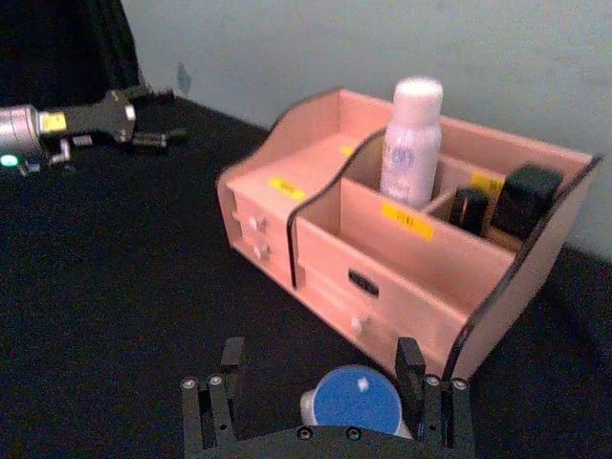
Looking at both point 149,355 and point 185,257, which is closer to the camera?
point 149,355

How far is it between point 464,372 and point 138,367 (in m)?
0.262

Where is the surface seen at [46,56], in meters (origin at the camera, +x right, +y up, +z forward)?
(-0.579, 0.389, 0.839)

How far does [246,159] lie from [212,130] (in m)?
0.365

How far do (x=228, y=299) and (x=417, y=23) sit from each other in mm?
372

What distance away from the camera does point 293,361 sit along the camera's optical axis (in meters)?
0.319

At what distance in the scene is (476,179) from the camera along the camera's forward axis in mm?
305

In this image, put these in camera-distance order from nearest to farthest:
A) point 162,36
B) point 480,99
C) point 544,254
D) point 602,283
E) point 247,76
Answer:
point 544,254, point 602,283, point 480,99, point 247,76, point 162,36

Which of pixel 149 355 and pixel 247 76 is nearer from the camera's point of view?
pixel 149 355

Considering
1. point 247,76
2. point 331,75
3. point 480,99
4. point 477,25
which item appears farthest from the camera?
point 247,76

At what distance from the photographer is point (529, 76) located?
0.373 metres

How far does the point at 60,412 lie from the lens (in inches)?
11.52

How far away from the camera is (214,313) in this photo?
1.197ft

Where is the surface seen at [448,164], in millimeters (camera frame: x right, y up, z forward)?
(124, 55, 320)

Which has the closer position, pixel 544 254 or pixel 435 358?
pixel 435 358

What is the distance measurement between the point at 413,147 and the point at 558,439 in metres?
0.228

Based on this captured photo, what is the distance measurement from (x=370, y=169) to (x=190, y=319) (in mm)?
227

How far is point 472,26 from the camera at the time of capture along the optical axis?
0.388 meters

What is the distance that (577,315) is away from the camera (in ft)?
1.094

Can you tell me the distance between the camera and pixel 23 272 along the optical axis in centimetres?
42.5

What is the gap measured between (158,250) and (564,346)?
41.9 cm

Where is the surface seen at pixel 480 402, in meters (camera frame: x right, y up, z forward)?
(0.132, -0.129, 0.280)

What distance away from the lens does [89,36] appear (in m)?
0.882
